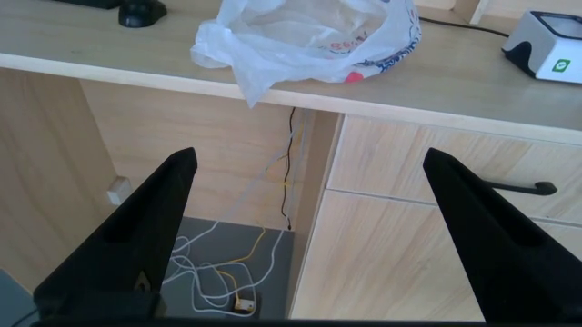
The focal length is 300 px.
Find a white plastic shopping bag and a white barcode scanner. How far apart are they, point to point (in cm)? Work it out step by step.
White plastic shopping bag: at (309, 36), depth ≈ 45.7 cm
White barcode scanner: at (546, 45), depth ≈ 43.6 cm
Gap across the image ≈ 34.4 cm
Depth gap = 45.7 − 43.6 = 2.1 cm
Total distance = √(gap across the image² + depth gap²) = √(34.4² + 2.1²) = 34.5 cm
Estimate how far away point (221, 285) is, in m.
1.148
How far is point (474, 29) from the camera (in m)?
0.613
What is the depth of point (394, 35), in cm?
38.5
